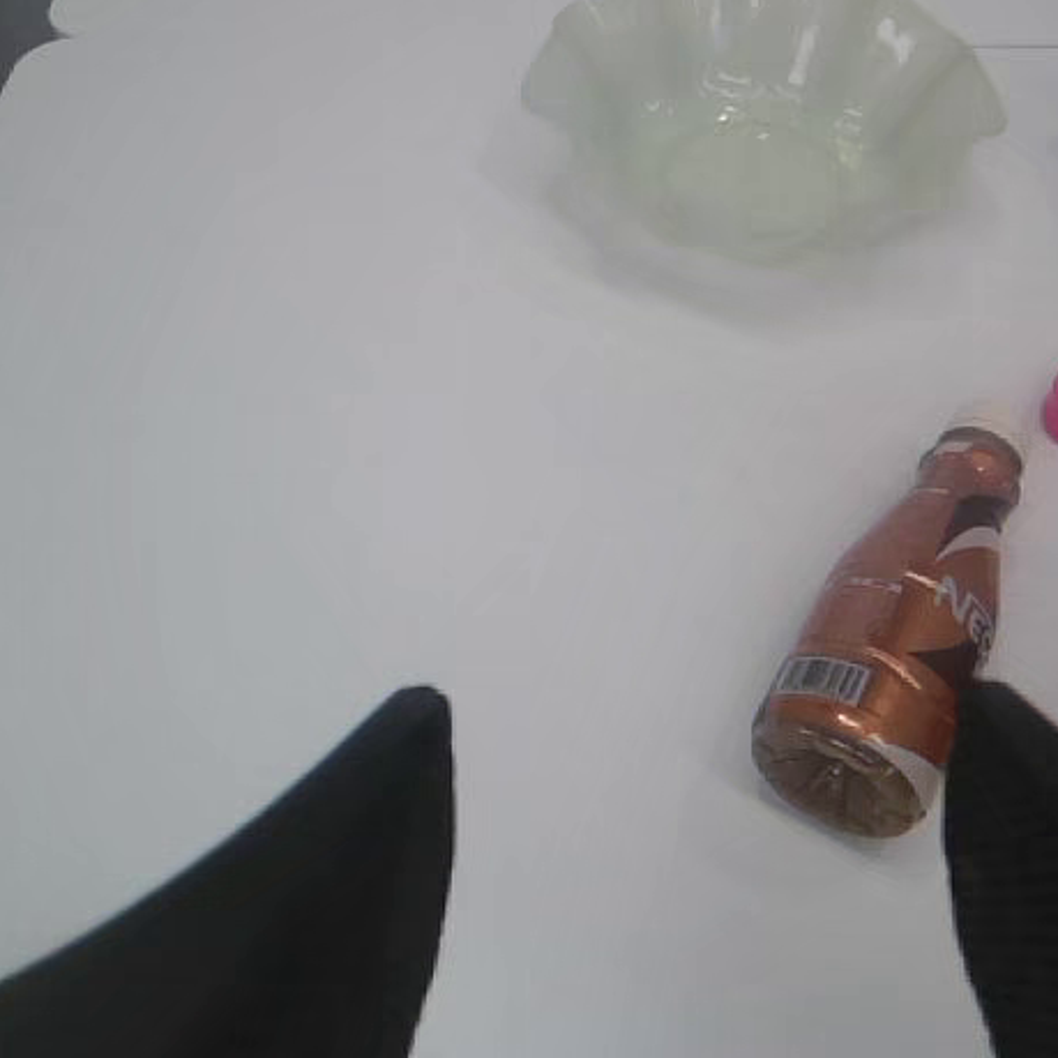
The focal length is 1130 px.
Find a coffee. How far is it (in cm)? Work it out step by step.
Position in the image: (900, 641)
Opposite edges: (820, 598), (982, 656)
Apparent size = √((982 - 820)² + (656 - 598)²) = 172 px
True size ≈ 5.2 cm
Distance from the camera = focal length · true size / apparent size = 1130 · 5.2 / 172 = 34.2 cm
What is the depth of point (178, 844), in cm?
34.9
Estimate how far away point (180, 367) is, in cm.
46.9
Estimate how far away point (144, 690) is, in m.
0.379
